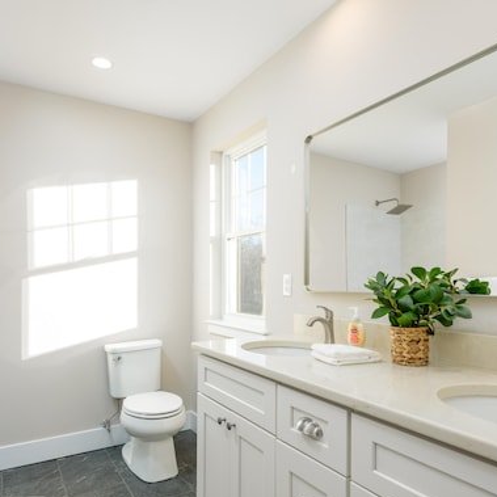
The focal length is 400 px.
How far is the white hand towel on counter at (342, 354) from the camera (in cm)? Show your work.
Endpoints: (310, 354), (381, 356)
Actual size ≈ 25.2 cm
Apparent size = √((381 - 310)² + (356 - 354)²) = 71 px
Depth = focal length · actual size / apparent size = 400 · 25.2 / 71 = 142.0 cm
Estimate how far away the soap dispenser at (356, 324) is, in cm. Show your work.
Endpoints: (356, 306), (356, 346)
Actual size ≈ 16.3 cm
Apparent size = 346 - 306 = 40 px
Depth = focal length · actual size / apparent size = 400 · 16.3 / 40 = 163.0 cm
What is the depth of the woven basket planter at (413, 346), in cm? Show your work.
Endpoints: (390, 346), (430, 346)
Actual size ≈ 13.4 cm
Apparent size = 430 - 390 = 40 px
Depth = focal length · actual size / apparent size = 400 · 13.4 / 40 = 134.0 cm
